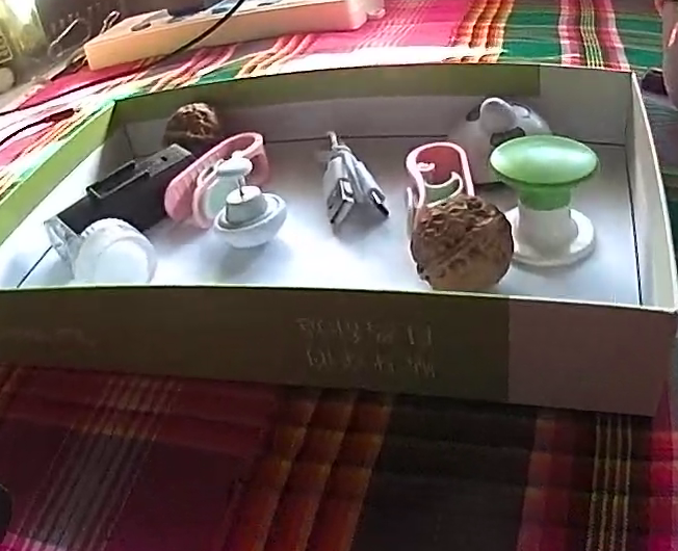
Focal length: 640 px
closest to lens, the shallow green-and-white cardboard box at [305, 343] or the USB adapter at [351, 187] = The shallow green-and-white cardboard box
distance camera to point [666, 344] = 12.6 cm
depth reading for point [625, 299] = 17.3 cm
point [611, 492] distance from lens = 12.8 cm
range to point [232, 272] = 22.0 cm
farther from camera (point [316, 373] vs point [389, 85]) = Point [389, 85]
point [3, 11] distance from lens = 55.9 cm
